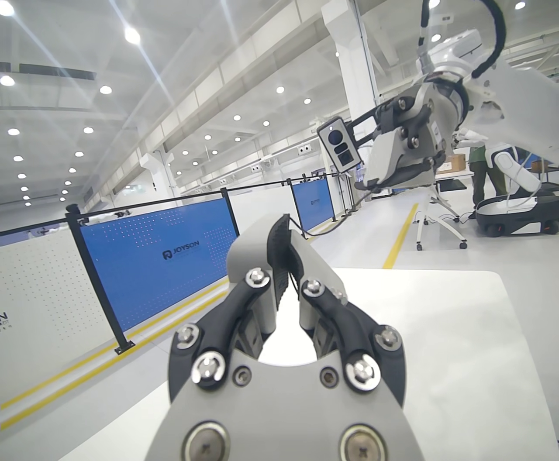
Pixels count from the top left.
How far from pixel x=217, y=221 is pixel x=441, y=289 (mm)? 2270 mm
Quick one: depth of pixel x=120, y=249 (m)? 1.677 m
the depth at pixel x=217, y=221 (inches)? 95.3 in
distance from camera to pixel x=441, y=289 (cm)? 46.3 cm
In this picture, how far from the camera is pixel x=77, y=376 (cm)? 143.2 cm
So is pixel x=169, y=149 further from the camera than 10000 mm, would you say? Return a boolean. False
